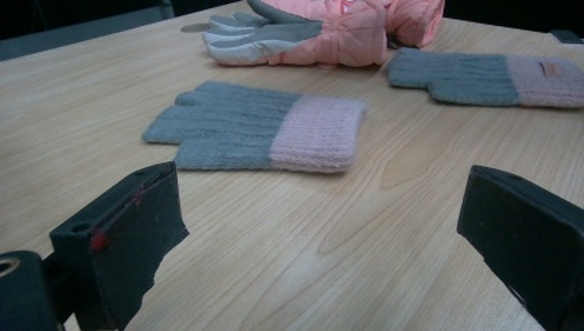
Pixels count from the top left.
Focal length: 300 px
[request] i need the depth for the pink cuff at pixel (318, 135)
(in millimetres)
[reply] Somewhere near 195 millimetres.
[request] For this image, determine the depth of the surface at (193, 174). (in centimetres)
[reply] I'd estimate 19.3 centimetres.
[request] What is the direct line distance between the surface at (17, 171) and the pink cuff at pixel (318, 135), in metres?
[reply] I'd say 0.207 metres.
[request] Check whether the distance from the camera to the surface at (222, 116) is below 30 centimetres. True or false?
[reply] true
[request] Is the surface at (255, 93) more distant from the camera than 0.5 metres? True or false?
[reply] false
